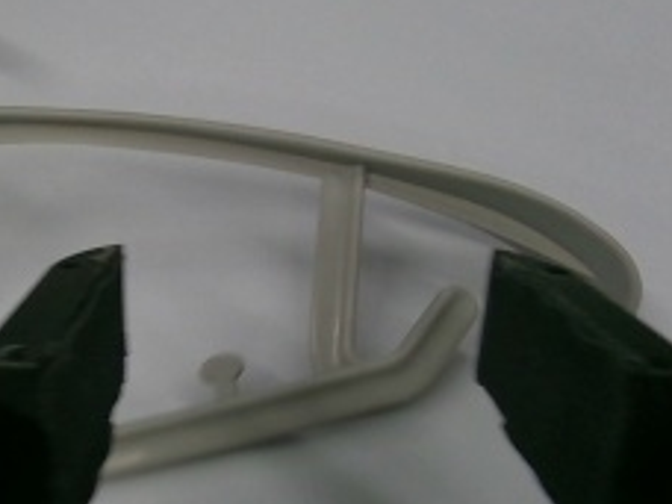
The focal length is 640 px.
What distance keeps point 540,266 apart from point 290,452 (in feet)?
0.248

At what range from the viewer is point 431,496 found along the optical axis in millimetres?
142

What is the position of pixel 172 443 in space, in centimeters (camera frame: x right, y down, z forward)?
(-3.8, 4.4, 14.5)

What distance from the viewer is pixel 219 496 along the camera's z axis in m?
0.140

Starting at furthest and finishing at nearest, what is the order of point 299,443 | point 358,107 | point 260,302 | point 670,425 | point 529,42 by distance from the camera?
point 529,42 > point 358,107 > point 260,302 > point 299,443 > point 670,425

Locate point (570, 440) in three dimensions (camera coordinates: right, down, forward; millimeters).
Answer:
(28, 23, 82)

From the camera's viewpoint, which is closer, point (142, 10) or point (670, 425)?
point (670, 425)

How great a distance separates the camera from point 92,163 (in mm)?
194

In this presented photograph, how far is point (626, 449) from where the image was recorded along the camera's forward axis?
73mm

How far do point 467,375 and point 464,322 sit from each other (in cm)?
1.4

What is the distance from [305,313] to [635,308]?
0.081 metres

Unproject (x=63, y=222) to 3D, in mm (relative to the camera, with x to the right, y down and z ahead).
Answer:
(-81, -9, 181)

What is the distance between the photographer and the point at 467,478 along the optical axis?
145 millimetres

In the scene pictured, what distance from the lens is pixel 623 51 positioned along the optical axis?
9.06 inches

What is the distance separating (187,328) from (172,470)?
36 mm

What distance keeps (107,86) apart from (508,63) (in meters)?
0.138

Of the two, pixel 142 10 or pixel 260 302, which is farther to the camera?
pixel 142 10

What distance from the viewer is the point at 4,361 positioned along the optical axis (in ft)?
0.206

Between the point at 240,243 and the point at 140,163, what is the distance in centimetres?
4.6

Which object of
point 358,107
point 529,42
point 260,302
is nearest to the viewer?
point 260,302

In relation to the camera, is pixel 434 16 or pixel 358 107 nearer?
pixel 358 107

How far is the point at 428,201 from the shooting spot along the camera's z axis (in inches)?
7.13

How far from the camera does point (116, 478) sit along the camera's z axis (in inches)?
5.52
